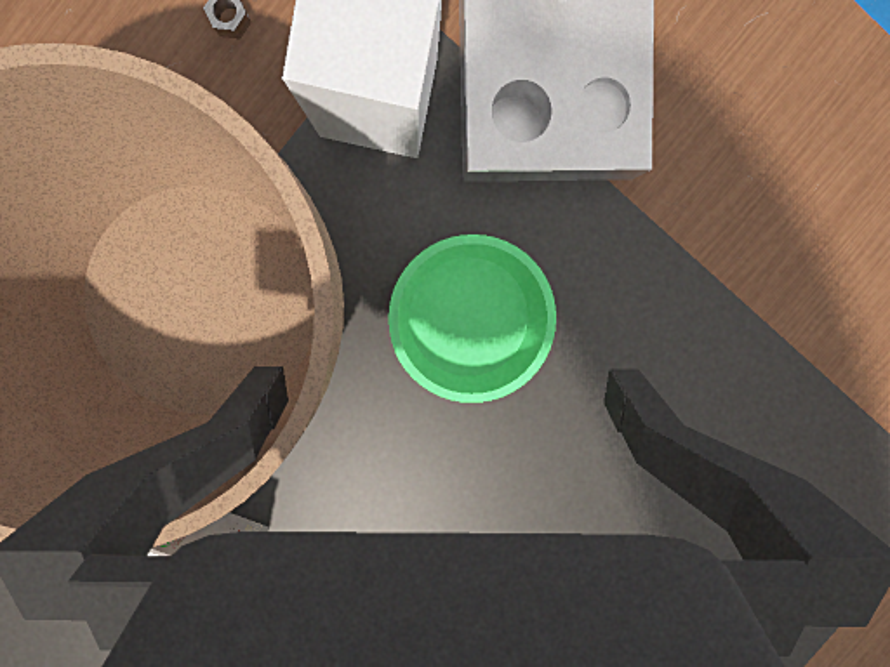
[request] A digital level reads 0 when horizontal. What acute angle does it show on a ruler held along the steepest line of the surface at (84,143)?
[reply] Approx. 80°.
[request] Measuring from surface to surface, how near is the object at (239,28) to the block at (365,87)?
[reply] Approx. 0.03 m.
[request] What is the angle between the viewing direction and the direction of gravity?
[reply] Approx. 6°.
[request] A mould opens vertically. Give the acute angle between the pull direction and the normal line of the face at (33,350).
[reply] Approx. 75°.
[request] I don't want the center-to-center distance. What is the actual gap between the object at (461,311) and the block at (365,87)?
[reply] Approx. 0.03 m.
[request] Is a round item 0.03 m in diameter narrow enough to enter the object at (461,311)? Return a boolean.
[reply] True
